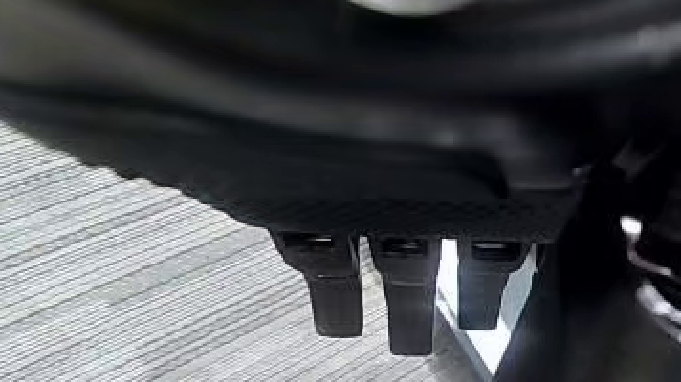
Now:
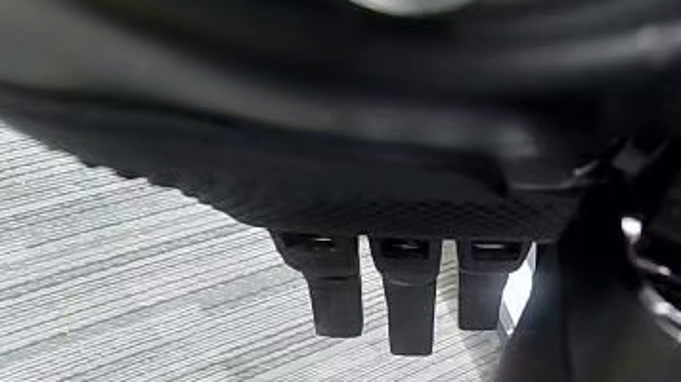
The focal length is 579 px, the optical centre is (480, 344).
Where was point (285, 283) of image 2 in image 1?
[198, 269]
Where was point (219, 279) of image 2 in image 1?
[123, 272]
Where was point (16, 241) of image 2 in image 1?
out of view
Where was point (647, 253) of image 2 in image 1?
on the gripper
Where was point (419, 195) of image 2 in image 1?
on the gripper
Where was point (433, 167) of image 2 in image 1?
on the gripper
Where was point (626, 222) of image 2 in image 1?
on the gripper
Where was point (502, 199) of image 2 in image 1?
on the gripper
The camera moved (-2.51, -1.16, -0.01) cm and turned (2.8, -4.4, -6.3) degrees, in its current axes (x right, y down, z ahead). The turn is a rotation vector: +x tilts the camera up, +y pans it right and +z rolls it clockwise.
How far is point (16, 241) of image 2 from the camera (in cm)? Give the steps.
Same point in image 1: out of view, so can't triangulate
Estimated depth: about 55.6 cm
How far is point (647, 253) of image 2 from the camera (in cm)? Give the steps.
Same point in image 1: it moves with the camera, so can't triangulate
Estimated depth: about 6.6 cm
